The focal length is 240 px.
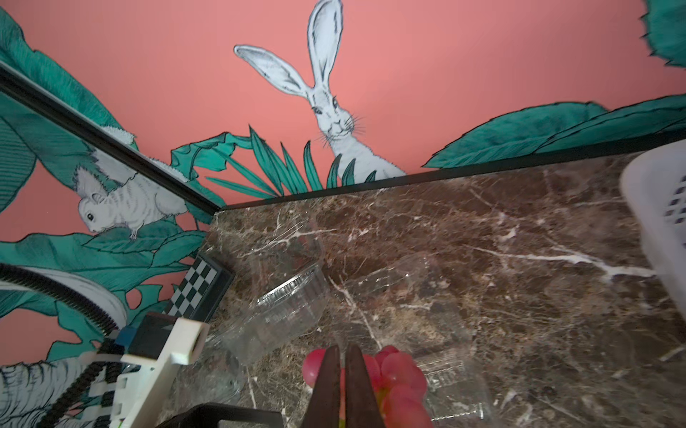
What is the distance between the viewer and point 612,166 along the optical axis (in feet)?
1.000

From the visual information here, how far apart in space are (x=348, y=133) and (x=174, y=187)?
0.551 m

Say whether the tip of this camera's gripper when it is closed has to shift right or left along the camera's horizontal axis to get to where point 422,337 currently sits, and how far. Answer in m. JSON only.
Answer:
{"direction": "right", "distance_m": 0.111}

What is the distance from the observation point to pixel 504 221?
338 mm

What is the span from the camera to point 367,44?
0.301 meters

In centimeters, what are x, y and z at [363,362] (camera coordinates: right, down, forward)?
(0.8, 4.5, 8.1)

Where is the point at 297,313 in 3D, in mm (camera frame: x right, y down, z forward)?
(-76, 157, 435)

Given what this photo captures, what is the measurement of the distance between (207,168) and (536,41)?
0.653 metres

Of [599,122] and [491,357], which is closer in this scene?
[491,357]

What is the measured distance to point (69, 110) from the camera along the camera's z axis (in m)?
0.506

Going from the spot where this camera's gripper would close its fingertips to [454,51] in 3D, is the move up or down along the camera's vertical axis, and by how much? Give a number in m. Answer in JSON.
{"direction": "up", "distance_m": 0.239}

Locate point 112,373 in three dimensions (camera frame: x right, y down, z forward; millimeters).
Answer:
(-185, 117, 195)

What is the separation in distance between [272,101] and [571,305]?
1.575ft

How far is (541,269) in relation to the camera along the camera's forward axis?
29.4 centimetres

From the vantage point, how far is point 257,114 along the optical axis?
1.413 feet

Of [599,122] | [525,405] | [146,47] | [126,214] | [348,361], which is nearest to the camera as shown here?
[348,361]

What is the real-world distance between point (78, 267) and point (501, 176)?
84.4cm

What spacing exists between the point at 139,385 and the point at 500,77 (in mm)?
468

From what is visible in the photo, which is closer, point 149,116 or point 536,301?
point 536,301

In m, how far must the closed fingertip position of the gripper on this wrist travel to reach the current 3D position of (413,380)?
0.054

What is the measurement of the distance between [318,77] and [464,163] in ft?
0.921

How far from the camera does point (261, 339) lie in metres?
0.448

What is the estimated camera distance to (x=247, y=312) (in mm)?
494

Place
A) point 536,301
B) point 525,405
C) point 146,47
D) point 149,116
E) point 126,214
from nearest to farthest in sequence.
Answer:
point 525,405 < point 536,301 < point 146,47 < point 149,116 < point 126,214

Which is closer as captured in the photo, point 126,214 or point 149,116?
point 149,116

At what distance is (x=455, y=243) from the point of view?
35.6 cm

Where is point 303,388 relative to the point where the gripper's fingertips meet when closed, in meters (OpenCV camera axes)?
(-0.055, 0.191, 0.274)
